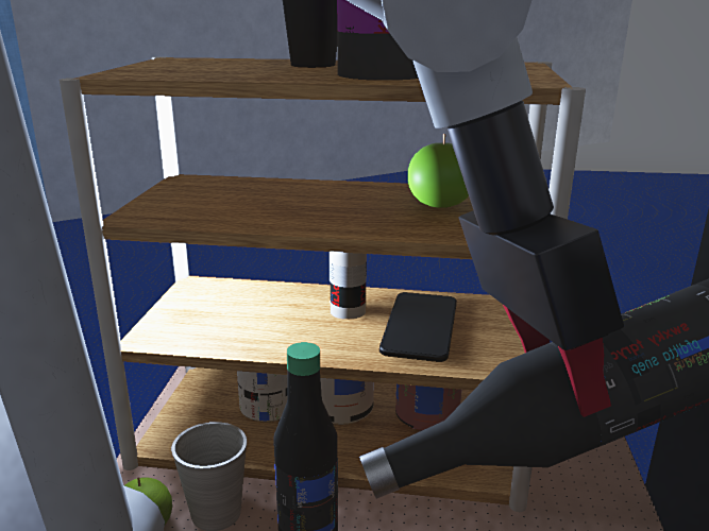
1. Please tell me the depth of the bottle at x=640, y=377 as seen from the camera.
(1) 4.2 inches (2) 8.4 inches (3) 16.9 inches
3
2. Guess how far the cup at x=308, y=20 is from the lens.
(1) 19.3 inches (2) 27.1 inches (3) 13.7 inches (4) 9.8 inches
2
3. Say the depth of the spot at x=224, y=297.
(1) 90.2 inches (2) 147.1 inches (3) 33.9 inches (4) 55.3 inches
3
